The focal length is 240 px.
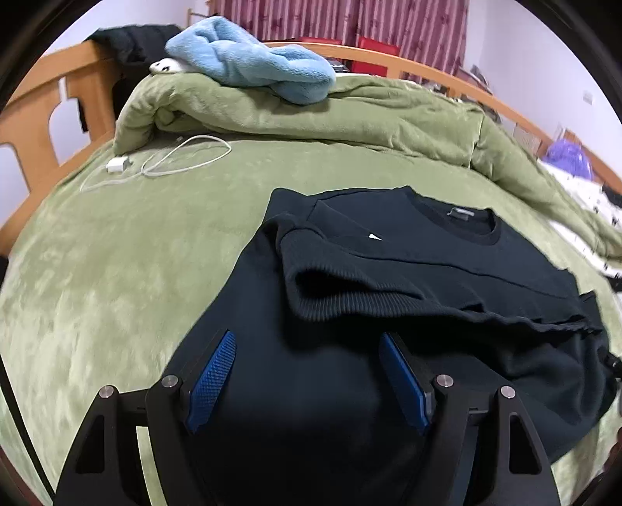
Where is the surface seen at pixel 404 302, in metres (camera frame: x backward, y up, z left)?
(-0.105, -0.015, -0.045)

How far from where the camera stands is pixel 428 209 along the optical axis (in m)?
0.284

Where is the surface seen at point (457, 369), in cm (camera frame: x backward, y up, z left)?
(-11.9, -6.1, -9.4)

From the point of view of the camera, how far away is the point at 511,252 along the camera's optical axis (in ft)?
0.831

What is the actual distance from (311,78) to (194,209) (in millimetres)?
338

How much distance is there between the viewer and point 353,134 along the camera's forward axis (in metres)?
0.429

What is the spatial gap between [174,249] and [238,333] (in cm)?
14.7

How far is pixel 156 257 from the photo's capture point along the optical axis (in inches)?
8.33

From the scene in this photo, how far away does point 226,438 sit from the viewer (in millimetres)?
89

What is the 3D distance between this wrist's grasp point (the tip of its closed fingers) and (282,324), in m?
0.016

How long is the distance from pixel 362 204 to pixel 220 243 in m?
0.169

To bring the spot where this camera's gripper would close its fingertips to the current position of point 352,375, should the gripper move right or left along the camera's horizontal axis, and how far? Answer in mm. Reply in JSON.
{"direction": "right", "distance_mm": 24}

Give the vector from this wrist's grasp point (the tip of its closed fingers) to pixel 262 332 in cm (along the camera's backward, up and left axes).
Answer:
(-0.2, 0.0, 2.5)

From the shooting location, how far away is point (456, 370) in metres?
0.118

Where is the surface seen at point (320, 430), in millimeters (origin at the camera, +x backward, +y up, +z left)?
(-94, -75, -6)

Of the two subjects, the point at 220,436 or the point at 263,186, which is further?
the point at 263,186

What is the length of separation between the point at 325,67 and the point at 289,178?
0.976 feet

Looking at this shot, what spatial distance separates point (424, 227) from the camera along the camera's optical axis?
0.260m

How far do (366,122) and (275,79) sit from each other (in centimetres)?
20.8

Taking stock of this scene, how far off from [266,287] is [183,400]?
99 millimetres

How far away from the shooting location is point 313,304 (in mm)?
108

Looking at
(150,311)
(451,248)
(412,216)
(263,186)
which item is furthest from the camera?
(263,186)

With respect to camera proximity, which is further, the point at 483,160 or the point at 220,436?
the point at 483,160

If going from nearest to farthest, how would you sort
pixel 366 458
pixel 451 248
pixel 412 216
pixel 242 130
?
1. pixel 366 458
2. pixel 451 248
3. pixel 412 216
4. pixel 242 130

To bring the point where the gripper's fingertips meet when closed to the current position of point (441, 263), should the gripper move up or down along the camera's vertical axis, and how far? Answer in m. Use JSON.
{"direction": "up", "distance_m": 0.041}

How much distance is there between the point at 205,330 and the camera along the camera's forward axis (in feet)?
0.431

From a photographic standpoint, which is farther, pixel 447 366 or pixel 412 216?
pixel 412 216
